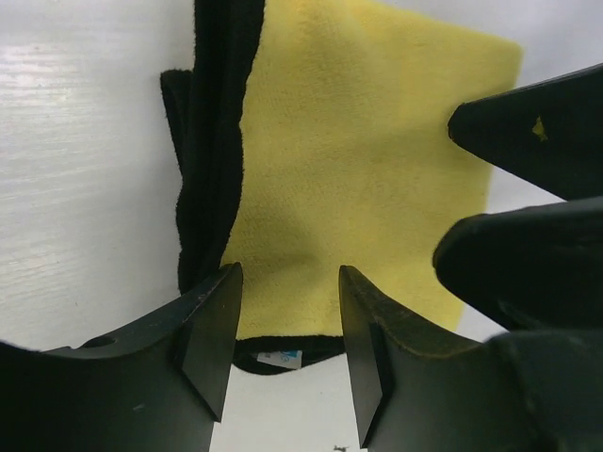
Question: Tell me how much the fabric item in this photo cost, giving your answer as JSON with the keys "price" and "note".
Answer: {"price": null, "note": "The photo doesn't show what the fabric item cost, so I can't tell."}

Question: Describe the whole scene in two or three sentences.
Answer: A yellow cloth lies on a pale, smooth surface, with black fabric along its left side and showing beneath its lower edge. A small, light-coloured patch, perhaps a label, is visible on the black fabric near the bottom. Dark gripper fingers reach in from the bottom of the view, and more dark, rounded shapes come in from the right.

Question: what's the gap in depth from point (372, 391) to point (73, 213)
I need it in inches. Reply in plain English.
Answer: Close to 2.1in.

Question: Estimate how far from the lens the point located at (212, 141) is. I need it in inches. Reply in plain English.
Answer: The depth is 4.8in.

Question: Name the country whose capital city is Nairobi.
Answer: Kenya

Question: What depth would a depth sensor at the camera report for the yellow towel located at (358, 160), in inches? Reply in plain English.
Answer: Depth: 6.2in.

